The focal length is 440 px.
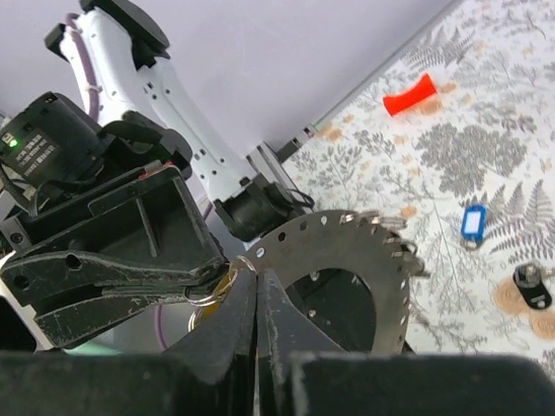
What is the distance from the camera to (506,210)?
495 millimetres

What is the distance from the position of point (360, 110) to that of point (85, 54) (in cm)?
47.0

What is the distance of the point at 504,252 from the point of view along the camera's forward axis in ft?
1.54

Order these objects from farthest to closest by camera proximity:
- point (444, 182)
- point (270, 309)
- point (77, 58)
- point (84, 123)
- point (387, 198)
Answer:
point (387, 198) > point (444, 182) > point (77, 58) > point (84, 123) > point (270, 309)

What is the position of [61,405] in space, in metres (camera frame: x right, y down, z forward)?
(-0.016, 0.014, 0.030)

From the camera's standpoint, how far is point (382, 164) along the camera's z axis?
65.9cm

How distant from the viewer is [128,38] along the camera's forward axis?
1.620ft

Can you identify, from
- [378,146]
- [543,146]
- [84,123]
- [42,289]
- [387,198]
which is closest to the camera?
[42,289]

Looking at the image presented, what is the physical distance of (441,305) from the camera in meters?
0.48

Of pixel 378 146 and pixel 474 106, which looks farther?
pixel 378 146

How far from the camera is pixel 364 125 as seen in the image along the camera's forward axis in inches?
29.10

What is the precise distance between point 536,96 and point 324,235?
0.51 m

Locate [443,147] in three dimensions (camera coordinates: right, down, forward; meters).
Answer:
(0.224, -0.082, 0.605)

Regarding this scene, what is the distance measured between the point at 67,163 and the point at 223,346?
0.24 m

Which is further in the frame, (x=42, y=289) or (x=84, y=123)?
(x=84, y=123)

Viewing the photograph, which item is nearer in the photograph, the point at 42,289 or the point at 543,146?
the point at 42,289

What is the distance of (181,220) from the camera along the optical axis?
21.0 cm

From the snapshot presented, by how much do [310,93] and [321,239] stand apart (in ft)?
2.42

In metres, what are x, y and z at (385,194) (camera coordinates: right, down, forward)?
(0.150, -0.018, 0.621)

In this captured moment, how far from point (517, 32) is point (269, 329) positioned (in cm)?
70.8

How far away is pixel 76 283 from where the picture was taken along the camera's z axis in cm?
20.3

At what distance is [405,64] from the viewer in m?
0.76

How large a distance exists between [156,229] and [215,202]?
14.08 inches
